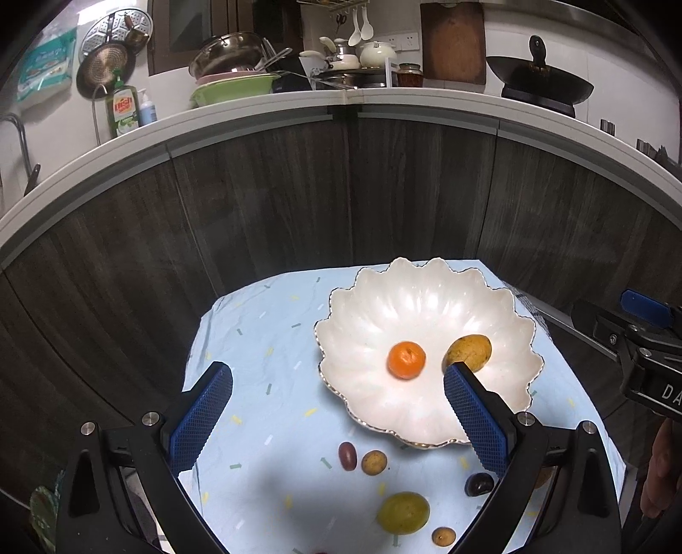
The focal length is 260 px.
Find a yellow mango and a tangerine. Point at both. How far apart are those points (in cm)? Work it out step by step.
Yellow mango: at (469, 351), depth ≈ 28.7 cm
Tangerine: at (405, 360), depth ≈ 29.2 cm
Offset in the image plane ≈ 8.2 cm
Depth offset = 29.2 - 28.7 = 0.5 cm
Distance = √(offset in the image plane² + depth offset²) = √(8.2² + 0.5²) = 8.2 cm
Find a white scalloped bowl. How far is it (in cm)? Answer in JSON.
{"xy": [426, 298], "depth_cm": 38.7}
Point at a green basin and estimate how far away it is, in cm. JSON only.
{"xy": [232, 90], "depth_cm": 55.0}
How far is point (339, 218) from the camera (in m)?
0.721
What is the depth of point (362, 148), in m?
0.588
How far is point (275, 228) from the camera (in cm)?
57.5
